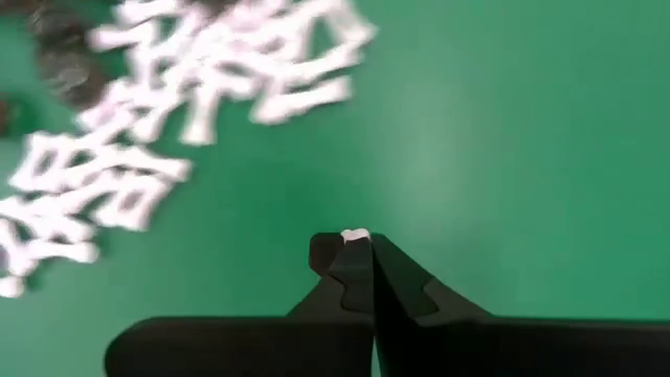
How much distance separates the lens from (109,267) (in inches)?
5.58

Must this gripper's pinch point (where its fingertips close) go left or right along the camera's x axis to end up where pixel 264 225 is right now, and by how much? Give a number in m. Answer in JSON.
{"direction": "left", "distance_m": 0.042}

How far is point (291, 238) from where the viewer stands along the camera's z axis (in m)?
0.144

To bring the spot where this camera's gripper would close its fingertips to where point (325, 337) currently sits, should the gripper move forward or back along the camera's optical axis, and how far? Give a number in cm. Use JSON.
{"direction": "back", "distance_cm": 7.5}

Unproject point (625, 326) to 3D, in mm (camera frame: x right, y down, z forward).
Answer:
(29, 14, 34)

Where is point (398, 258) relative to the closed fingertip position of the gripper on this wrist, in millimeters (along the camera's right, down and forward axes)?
(5, -1, -24)

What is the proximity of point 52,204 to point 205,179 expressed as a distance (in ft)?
0.204

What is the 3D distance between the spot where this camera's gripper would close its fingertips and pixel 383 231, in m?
0.038

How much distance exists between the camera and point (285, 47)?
0.139 meters

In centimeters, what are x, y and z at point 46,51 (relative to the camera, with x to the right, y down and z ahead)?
(-11.1, -5.3, 12.9)

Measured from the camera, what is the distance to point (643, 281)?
0.154m

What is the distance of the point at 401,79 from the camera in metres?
0.144

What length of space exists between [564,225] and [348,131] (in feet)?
0.345

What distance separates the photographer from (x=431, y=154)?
5.74 inches

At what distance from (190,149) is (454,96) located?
114mm

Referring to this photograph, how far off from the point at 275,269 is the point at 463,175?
90mm

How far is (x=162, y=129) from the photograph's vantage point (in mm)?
141

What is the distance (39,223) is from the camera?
138 mm

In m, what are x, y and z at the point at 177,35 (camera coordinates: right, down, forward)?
(-0.065, -0.063, 0.137)

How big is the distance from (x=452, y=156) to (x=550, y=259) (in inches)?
2.54

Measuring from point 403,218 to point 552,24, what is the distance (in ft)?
0.346

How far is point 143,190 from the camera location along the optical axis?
138mm
